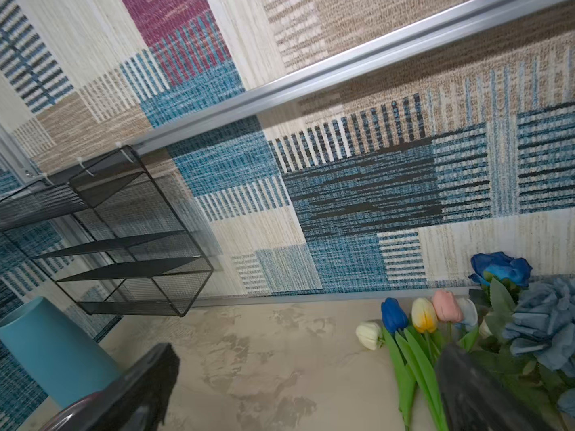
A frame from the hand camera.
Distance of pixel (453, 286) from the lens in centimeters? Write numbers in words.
forty-eight centimetres
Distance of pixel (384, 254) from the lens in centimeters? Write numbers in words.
fifty centimetres
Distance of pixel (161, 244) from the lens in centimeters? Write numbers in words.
seventy-one centimetres
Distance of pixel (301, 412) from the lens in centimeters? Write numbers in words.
thirty-nine centimetres
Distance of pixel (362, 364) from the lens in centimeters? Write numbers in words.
forty-one centimetres
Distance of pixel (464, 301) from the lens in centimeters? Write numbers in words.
thirty-nine centimetres
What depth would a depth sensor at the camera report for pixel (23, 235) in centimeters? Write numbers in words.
seventy-one centimetres
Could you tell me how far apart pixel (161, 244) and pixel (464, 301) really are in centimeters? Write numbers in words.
sixty-six centimetres
